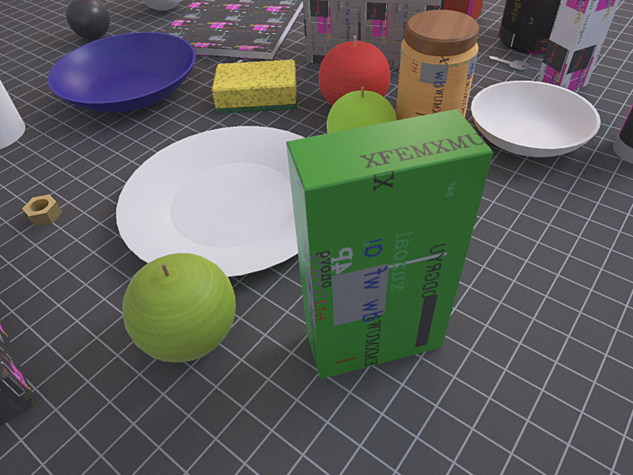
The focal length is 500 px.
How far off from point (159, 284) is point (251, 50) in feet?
1.411

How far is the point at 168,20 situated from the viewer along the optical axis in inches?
29.60

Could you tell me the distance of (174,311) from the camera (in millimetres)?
305

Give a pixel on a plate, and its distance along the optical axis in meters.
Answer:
[214,200], 0.460 meters

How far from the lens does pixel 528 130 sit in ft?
1.684

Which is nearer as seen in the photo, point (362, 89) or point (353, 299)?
point (353, 299)

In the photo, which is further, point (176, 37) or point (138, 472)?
point (176, 37)

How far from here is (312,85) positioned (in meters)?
0.602

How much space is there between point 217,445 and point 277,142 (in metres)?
0.297

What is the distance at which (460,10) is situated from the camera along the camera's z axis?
0.685 m

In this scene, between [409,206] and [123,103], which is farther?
[123,103]

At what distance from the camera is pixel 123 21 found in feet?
2.479

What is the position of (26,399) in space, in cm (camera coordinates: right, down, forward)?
(-19.0, 10.6, 32.5)

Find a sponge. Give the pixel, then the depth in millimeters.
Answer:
(255, 86), 546 millimeters

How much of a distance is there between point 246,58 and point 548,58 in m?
0.367

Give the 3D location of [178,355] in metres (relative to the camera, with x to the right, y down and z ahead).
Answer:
(-0.088, 0.076, 0.318)

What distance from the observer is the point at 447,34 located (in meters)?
0.416

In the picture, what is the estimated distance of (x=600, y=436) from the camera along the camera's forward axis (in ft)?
0.994

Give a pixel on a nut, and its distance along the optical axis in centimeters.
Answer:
(42, 210), 44.8 centimeters

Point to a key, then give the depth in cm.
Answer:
(513, 65), 60.6 cm

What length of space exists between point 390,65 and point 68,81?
0.390 m
